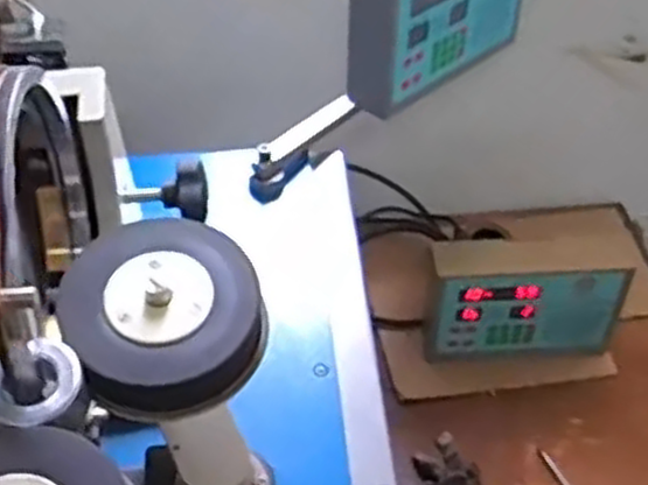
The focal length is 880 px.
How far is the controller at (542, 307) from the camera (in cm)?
104.3
